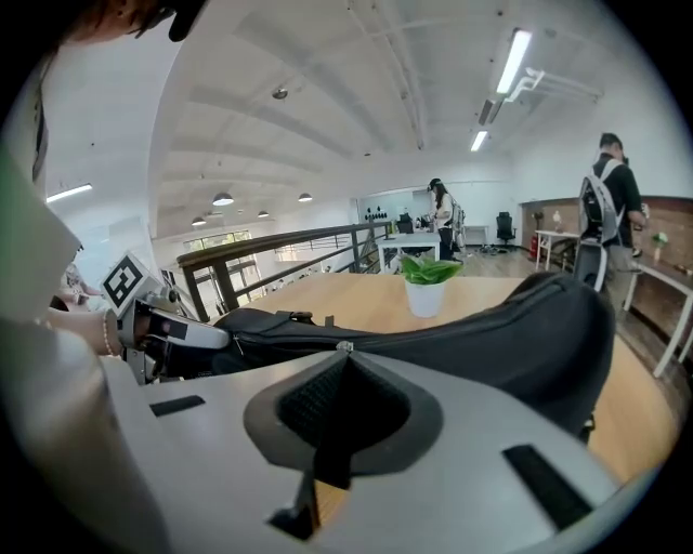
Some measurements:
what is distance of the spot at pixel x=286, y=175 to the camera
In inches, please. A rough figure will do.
208 in
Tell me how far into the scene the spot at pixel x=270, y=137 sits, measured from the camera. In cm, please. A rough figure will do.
317 cm
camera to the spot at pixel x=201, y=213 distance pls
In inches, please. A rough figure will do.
178 in
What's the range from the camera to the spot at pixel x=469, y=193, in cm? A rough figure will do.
403 cm
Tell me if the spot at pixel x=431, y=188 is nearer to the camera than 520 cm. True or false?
true
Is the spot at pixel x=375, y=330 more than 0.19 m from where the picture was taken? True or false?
true
